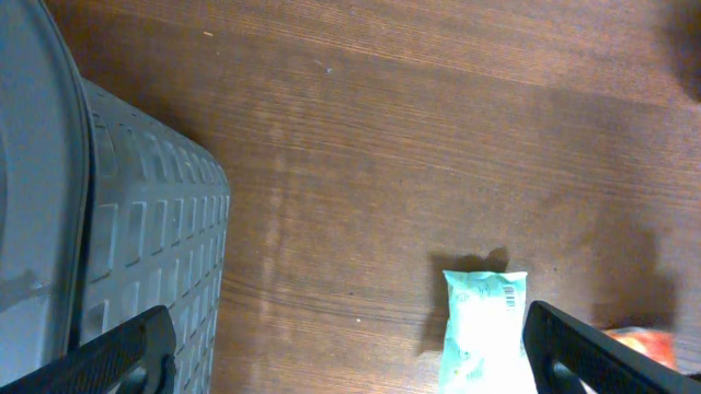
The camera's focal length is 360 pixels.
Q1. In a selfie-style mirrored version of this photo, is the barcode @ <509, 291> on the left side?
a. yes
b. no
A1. a

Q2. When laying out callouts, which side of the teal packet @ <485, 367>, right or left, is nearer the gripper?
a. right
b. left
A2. b

